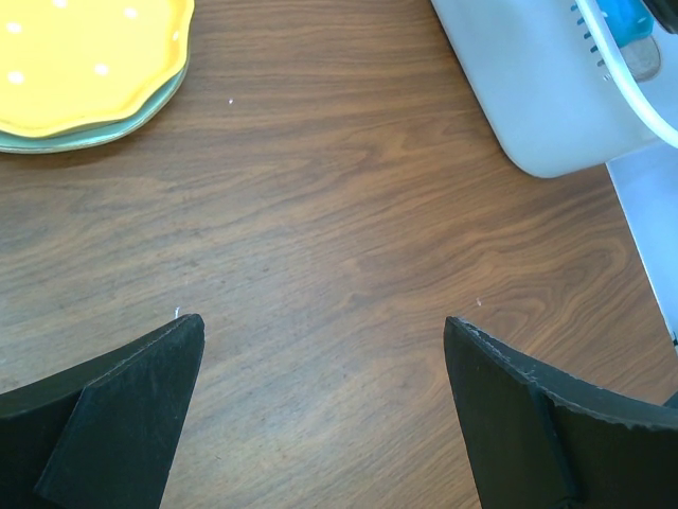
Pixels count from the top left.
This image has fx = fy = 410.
**How far is the wood-grain table near (x=350, y=212) away from the spot at pixel (x=363, y=94), in inches? A rough figure will do.**
5 inches

**the spot at pixel (x=36, y=262) or the spot at pixel (x=333, y=203) nearer to camera**
the spot at pixel (x=36, y=262)

**The wood-grain table near (x=350, y=212) — depth, in inches? A rough figure will do.**
14 inches

**Give the depth of the spot at pixel (x=398, y=339) relative to the camera. (Unit: inches) A rough figure will do.**
14 inches

**What is the distance between the camera and the spot at pixel (x=363, y=94), in inches? A rough figure will do.**
15 inches

**The spot at pixel (x=250, y=189) and the spot at pixel (x=154, y=454): distance, in inches? A rough figure will do.**
9 inches

